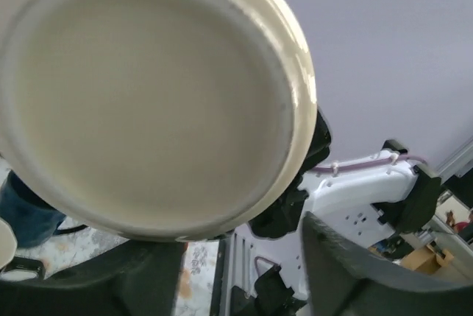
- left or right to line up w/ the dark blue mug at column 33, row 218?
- left
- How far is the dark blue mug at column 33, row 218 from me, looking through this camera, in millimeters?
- 401 mm
